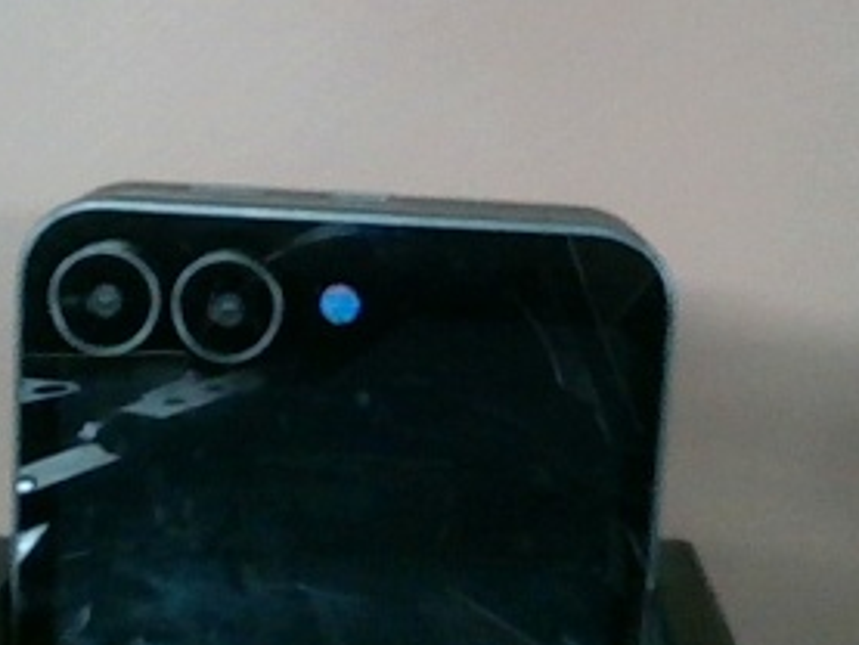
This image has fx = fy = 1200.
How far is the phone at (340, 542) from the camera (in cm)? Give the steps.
Actual size ≈ 7.2 cm
Edge pixels: (18, 534), (654, 550)
Apparent size = √((654 − 18)² + (550 − 534)²) = 636 px
Depth = focal length × actual size ÷ apparent size = 1200 × 7.2 ÷ 636 = 13.6 cm
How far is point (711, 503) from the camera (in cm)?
24.4
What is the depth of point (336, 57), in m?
0.24
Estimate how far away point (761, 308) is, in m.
0.24
